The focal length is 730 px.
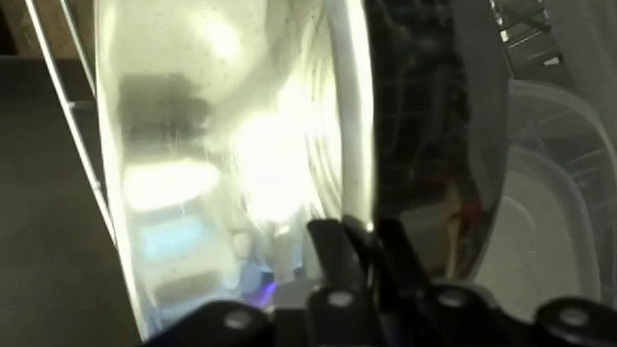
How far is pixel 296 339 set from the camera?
124mm

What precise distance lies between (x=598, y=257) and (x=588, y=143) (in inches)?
2.07

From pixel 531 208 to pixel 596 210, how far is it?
0.032 m

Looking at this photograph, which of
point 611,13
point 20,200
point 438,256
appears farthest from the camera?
point 20,200

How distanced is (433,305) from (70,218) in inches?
37.89

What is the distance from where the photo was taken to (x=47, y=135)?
3.462ft

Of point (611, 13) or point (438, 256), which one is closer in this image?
point (438, 256)

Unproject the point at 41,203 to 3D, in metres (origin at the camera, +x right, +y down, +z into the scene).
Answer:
(-0.374, 0.042, 0.992)

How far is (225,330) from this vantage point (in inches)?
4.57

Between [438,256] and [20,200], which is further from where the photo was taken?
[20,200]

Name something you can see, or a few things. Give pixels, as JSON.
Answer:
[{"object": "bowl", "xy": [223, 50]}]

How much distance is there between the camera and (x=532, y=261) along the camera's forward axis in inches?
13.72

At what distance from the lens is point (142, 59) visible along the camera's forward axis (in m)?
0.305

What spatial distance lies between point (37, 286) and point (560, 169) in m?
0.767

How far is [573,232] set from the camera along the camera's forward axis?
13.28 inches

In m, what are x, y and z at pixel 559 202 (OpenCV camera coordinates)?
(0.108, 0.013, 0.333)

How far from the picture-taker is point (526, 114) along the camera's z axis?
0.357 m

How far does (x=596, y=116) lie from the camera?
1.206 feet
